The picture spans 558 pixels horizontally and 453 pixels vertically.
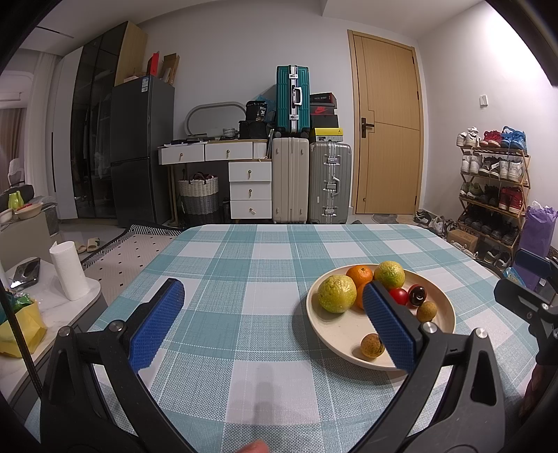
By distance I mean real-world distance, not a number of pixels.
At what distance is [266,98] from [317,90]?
0.590m

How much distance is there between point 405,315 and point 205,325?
0.253 m

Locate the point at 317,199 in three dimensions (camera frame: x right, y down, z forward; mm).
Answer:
(388, -175, 1886)

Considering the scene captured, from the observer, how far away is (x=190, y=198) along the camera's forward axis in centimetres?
193.1

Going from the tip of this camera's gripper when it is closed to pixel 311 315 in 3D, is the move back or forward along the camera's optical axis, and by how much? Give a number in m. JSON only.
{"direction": "forward", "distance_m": 0.116}

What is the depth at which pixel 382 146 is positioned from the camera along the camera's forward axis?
7.399 feet

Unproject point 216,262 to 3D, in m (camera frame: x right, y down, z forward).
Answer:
(-0.118, 0.089, 0.424)

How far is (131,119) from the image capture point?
66.68 inches

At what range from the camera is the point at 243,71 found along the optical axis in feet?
6.592

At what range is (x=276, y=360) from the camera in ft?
0.662

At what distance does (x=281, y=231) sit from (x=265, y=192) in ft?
4.375

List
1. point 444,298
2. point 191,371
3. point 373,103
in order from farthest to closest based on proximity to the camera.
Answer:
1. point 373,103
2. point 444,298
3. point 191,371

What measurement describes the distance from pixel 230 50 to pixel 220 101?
2.369 ft

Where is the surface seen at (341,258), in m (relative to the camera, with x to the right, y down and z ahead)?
(0.145, 0.085, 0.443)

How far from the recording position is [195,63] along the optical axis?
6.470 feet

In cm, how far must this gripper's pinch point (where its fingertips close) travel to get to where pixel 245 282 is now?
24.4

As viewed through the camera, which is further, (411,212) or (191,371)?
(411,212)

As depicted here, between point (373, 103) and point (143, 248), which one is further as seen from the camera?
point (373, 103)

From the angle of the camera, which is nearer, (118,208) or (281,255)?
(281,255)

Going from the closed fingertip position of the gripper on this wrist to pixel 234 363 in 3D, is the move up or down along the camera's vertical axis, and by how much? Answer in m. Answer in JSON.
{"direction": "down", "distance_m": 0.125}

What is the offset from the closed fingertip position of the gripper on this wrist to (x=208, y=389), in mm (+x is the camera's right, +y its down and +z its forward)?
(-65, 137, 27)

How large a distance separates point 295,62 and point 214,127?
1.199 metres

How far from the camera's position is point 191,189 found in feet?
6.212

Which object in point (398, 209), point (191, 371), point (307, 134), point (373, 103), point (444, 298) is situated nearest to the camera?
point (191, 371)

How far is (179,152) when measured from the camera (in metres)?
1.795

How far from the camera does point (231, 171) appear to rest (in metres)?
1.855

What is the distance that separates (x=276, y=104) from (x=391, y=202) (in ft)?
6.043
